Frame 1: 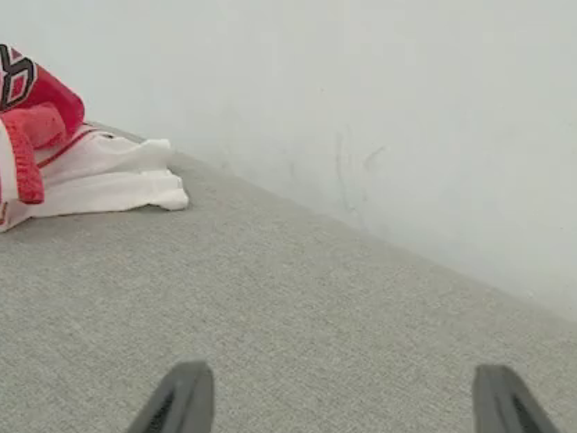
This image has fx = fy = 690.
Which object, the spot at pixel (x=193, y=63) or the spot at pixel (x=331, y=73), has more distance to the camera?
the spot at pixel (x=193, y=63)

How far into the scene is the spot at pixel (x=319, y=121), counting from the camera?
0.62 metres

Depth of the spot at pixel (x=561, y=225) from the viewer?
0.49 metres

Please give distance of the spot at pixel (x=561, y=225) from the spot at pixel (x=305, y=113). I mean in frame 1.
0.25 metres

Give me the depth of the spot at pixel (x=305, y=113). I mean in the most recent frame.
0.63 metres

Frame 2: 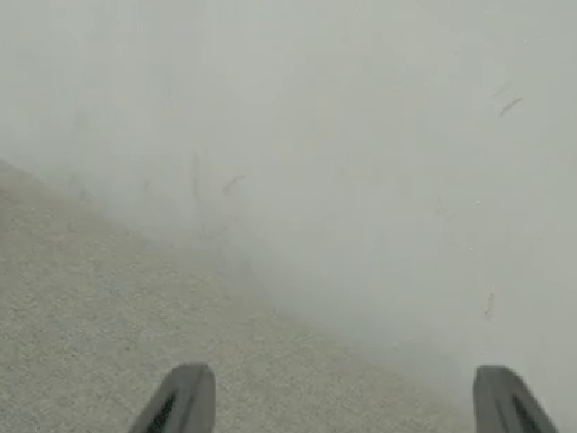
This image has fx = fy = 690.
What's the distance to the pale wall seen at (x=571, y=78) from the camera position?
0.36 metres

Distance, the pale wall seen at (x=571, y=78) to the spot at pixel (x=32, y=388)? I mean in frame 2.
0.30 metres

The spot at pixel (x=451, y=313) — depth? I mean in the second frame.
0.45 metres

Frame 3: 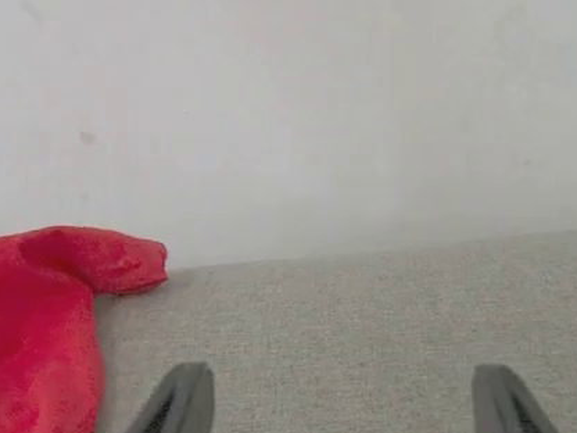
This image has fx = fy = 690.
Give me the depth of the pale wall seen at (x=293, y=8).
0.45 metres

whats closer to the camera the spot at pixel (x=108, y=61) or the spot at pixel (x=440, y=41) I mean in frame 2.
the spot at pixel (x=440, y=41)

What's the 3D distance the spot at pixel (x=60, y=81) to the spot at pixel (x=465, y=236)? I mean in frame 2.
0.40 metres

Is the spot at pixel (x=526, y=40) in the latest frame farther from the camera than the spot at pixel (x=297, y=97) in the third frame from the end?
no

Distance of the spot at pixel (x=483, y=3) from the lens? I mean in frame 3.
0.44 metres

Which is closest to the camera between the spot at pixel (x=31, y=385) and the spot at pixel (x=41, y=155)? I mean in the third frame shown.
the spot at pixel (x=31, y=385)

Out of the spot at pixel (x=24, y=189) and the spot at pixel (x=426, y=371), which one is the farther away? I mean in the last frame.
the spot at pixel (x=24, y=189)

